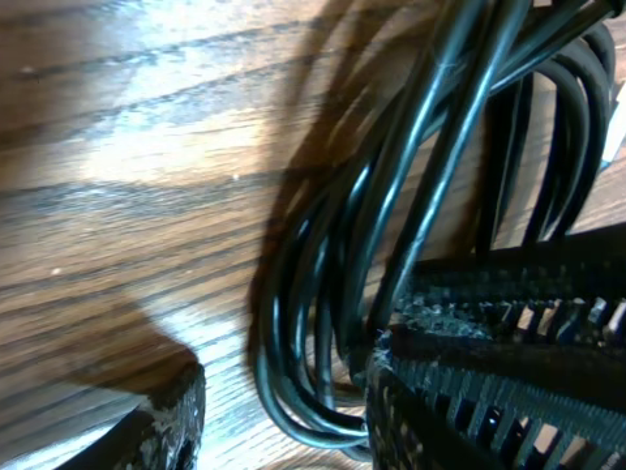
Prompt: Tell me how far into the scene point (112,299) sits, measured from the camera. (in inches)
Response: 3.0 inches

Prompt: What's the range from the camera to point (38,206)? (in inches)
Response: 2.4 inches

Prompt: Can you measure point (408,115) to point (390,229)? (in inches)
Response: 1.6 inches

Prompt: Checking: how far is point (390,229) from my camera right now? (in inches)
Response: 4.5 inches

